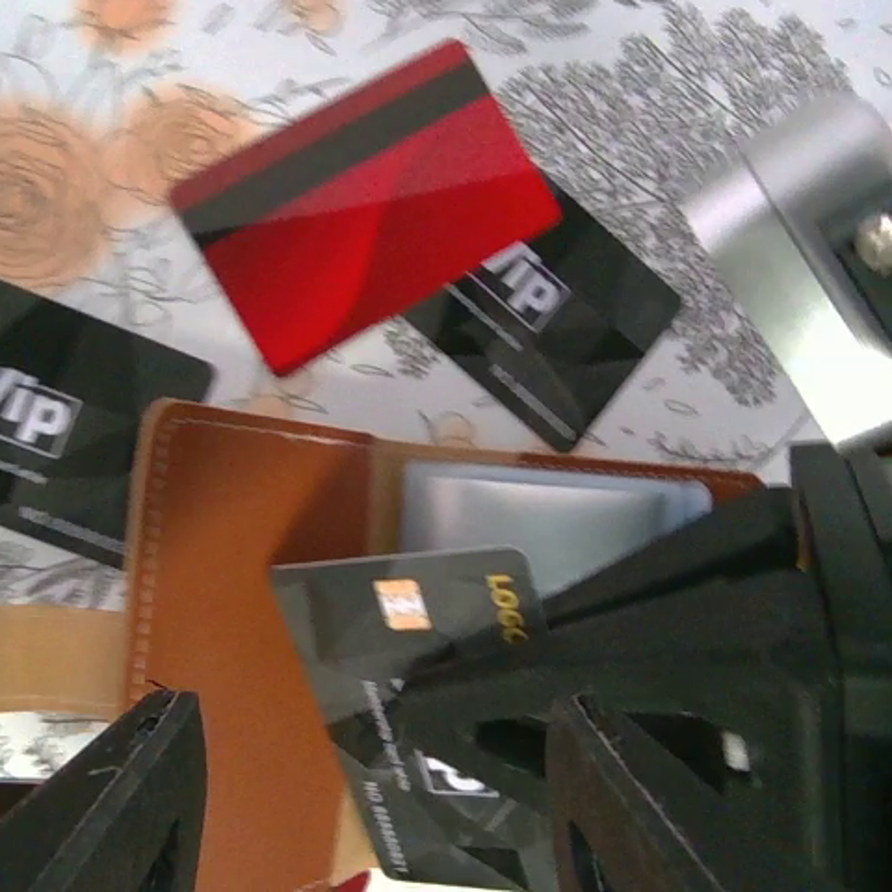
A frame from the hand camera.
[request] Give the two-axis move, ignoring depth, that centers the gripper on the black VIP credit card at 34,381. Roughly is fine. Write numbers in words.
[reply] Eight centimetres to the left; zero centimetres up.
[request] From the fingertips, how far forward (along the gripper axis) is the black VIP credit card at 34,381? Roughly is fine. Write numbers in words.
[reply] Eleven centimetres.
